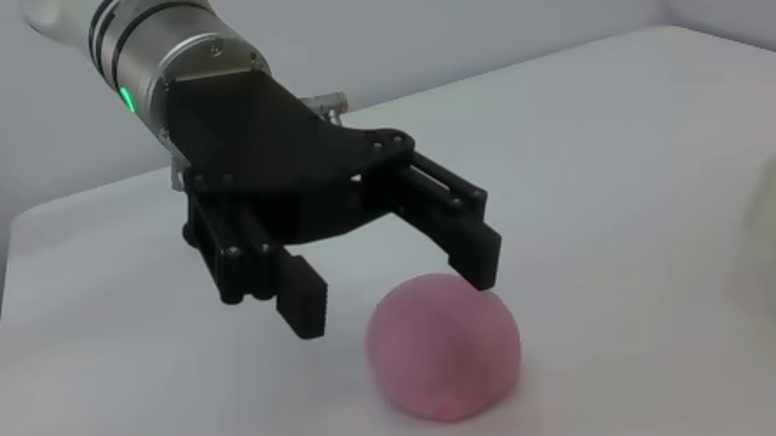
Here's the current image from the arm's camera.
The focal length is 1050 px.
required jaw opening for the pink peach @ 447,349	7 centimeters
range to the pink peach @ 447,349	45 centimeters
